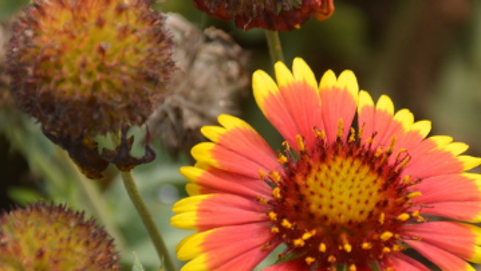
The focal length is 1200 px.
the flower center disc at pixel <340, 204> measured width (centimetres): 2.8
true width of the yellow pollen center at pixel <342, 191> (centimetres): 1.6
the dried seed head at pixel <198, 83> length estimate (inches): 1.2
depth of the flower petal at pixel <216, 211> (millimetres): 229
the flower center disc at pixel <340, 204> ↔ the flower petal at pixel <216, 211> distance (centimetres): 2.5
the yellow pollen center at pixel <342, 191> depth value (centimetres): 23.6
